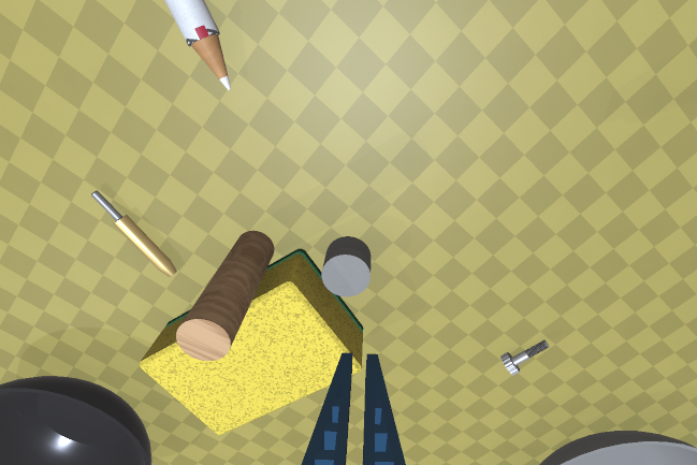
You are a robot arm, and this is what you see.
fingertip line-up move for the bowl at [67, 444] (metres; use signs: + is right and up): [-0.226, -0.171]
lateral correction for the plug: left
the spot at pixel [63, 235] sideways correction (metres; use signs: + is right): -0.172
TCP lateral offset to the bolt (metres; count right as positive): 0.100
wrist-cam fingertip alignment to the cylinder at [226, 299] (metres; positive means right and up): [-0.058, 0.001]
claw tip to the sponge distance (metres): 0.098
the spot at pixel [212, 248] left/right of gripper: left
